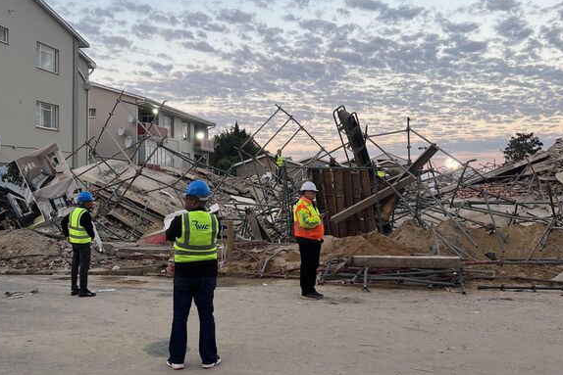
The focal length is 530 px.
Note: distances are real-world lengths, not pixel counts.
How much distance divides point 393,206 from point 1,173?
10379mm

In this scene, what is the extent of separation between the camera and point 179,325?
4735 mm

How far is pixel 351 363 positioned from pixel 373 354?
380 mm

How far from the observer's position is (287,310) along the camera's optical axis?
714cm

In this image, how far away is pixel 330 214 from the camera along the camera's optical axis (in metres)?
13.2

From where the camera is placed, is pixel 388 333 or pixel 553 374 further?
pixel 388 333

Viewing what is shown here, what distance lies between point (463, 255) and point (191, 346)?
689 cm

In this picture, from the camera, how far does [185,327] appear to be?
4758 mm

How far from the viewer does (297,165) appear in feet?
44.8

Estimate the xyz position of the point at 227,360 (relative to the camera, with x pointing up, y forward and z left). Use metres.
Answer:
(-1.61, 4.91, 0.51)

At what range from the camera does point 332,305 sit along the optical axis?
7486 mm

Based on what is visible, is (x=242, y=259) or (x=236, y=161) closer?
(x=242, y=259)

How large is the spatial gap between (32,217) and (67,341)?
10.0 metres

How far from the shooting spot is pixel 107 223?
16.0m

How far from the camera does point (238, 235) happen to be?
567 inches

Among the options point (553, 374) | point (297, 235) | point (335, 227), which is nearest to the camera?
point (553, 374)

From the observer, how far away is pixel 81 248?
27.8 ft

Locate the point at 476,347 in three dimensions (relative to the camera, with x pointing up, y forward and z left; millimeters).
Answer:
(-1628, 5379, -1983)

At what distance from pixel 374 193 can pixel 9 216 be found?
9.68 m

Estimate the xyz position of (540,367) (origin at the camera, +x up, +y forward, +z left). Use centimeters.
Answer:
(-162, 475, -233)

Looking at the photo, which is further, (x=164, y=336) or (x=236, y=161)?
(x=236, y=161)

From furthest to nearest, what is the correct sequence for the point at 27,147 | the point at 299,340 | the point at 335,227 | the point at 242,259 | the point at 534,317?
the point at 27,147, the point at 335,227, the point at 242,259, the point at 534,317, the point at 299,340

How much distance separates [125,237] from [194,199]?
11278 mm
